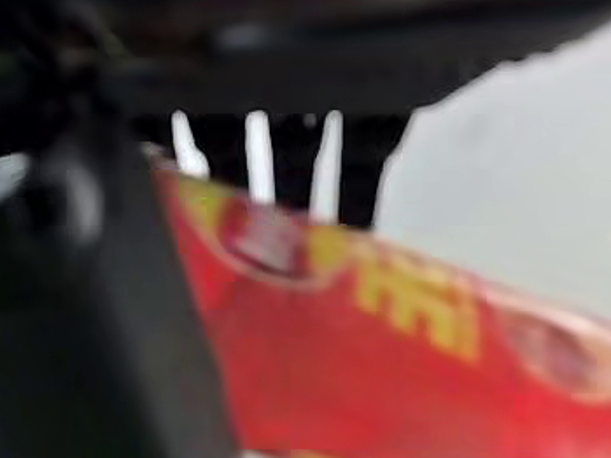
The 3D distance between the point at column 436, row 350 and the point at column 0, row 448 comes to 6.9 centimeters.
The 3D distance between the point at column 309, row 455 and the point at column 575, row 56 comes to 32.4 centimeters.
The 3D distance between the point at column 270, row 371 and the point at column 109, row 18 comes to 6.2 centimeters.
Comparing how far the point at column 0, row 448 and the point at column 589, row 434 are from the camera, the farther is the point at column 589, row 434.
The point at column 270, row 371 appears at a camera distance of 9.1 centimeters.
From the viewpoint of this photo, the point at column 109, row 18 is 5.2 centimeters away.
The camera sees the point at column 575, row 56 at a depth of 33.2 centimeters.
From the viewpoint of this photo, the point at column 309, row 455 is 9.7 centimeters away.
